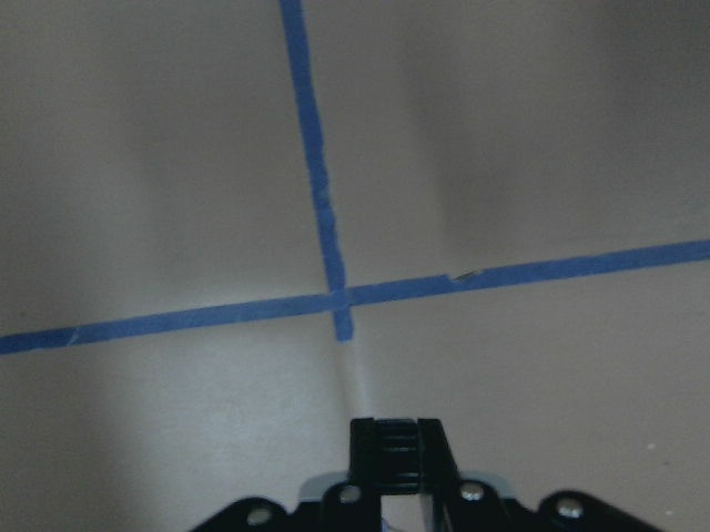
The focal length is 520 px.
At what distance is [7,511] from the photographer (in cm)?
28.8

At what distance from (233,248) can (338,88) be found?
0.092 metres

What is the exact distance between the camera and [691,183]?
24.0cm

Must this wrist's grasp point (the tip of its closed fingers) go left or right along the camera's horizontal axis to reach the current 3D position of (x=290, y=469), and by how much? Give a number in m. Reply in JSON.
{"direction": "left", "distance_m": 0.048}

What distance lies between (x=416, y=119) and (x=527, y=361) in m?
0.131

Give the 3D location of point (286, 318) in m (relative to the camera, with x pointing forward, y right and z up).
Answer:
(0.260, -0.036, -0.027)

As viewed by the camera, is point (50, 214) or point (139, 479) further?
point (139, 479)

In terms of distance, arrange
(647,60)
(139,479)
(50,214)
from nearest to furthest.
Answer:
(647,60), (50,214), (139,479)

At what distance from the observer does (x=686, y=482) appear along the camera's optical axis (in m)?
0.266

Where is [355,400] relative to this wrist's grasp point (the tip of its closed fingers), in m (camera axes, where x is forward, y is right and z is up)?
(0.106, -0.013, -0.012)

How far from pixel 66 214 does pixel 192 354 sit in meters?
0.094

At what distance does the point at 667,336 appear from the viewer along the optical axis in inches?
9.97

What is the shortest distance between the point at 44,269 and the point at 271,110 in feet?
0.464

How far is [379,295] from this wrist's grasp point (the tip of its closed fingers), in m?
0.105

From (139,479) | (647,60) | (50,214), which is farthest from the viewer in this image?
(139,479)

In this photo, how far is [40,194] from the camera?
25.5cm

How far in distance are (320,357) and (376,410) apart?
0.133 feet

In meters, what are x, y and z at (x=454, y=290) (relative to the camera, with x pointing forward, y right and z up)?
(0.254, 0.048, -0.012)

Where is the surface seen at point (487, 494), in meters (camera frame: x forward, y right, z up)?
(0.113, 0.028, -0.050)

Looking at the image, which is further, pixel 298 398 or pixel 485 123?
pixel 298 398

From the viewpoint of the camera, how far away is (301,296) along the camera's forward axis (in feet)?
0.846

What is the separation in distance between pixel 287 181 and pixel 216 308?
7.4cm

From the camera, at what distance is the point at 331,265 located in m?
0.255

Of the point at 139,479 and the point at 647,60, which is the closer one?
the point at 647,60

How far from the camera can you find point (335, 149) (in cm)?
24.5

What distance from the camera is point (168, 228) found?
25.5 centimetres

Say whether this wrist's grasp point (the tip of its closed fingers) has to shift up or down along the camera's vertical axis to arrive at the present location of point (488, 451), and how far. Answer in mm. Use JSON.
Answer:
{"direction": "down", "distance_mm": 39}
